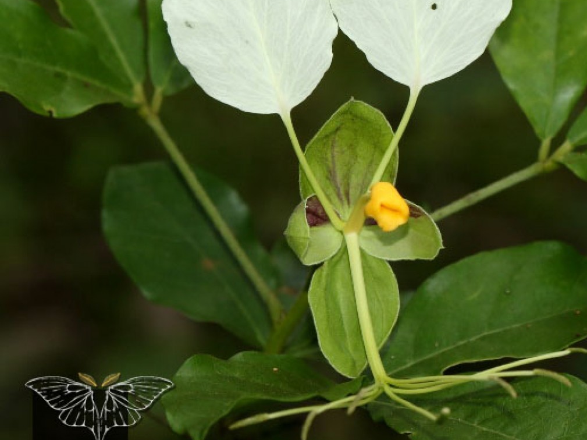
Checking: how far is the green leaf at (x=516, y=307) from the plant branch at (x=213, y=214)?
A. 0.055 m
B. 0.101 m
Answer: A
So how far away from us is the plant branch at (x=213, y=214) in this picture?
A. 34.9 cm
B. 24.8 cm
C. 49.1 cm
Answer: B
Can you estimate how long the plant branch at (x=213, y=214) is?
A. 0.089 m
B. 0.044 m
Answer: B
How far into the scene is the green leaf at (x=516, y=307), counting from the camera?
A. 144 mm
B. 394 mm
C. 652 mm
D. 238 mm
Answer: D
